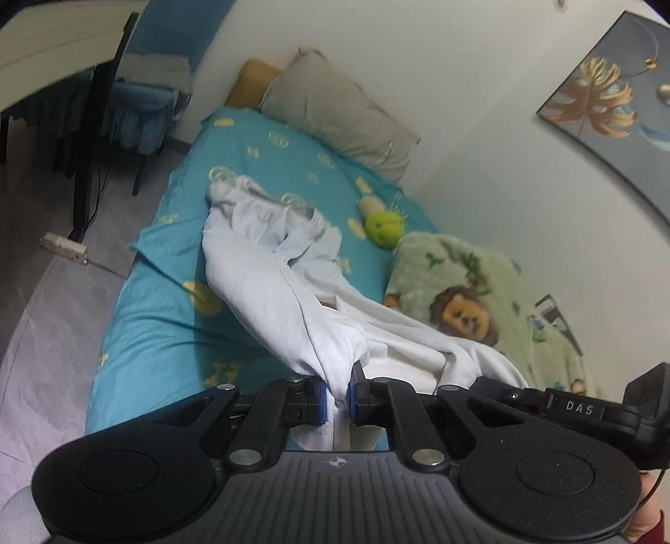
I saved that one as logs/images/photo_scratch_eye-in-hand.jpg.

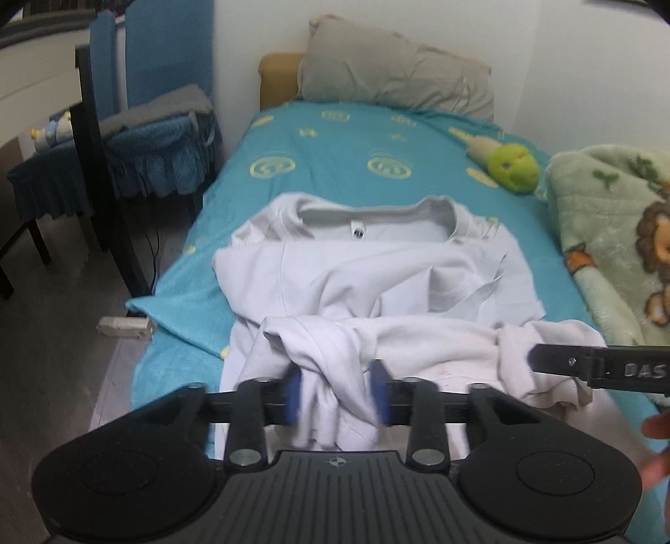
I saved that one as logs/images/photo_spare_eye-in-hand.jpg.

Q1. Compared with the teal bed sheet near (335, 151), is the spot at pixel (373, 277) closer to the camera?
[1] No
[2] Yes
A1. 2

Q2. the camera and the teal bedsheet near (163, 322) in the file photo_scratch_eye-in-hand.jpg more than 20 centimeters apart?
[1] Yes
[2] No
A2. 1

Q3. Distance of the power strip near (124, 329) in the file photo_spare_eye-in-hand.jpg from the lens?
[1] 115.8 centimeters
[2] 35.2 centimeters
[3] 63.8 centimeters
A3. 3

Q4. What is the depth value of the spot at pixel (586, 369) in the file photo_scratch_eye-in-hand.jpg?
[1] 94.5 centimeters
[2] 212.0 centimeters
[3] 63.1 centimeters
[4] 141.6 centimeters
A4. 3

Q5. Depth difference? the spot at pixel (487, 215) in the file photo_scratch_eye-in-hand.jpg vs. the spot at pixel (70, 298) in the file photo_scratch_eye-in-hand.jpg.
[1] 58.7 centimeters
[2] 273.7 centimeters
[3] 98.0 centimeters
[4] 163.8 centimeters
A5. 1

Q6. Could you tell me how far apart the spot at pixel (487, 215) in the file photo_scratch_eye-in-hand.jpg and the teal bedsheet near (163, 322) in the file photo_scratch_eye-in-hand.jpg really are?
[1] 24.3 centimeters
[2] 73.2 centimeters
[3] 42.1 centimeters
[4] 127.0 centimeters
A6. 4

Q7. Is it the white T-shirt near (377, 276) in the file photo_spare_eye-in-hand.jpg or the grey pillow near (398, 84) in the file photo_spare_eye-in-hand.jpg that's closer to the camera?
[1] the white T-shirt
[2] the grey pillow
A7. 1

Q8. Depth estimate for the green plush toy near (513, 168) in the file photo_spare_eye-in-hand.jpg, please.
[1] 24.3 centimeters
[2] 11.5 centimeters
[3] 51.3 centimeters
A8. 3

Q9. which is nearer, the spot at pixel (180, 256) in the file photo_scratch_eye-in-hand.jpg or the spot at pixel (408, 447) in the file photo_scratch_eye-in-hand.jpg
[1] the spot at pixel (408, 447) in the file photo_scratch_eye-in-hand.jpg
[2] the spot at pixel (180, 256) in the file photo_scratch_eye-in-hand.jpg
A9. 1

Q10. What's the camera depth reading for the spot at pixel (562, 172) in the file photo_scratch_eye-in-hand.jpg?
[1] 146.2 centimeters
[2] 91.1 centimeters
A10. 2

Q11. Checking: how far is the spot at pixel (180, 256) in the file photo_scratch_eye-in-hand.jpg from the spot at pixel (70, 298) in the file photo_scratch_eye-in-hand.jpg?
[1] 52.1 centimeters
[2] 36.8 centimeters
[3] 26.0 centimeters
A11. 1

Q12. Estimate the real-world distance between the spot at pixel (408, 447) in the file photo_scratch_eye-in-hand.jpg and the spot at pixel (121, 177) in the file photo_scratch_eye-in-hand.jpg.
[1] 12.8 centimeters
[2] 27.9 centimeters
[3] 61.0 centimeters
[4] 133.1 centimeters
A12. 4

